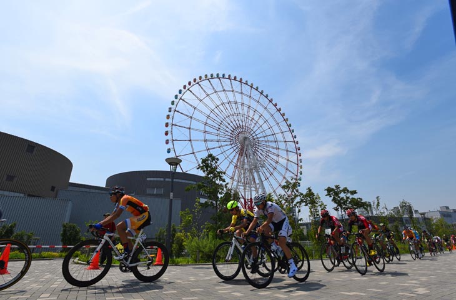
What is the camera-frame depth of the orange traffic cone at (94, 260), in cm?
475.4
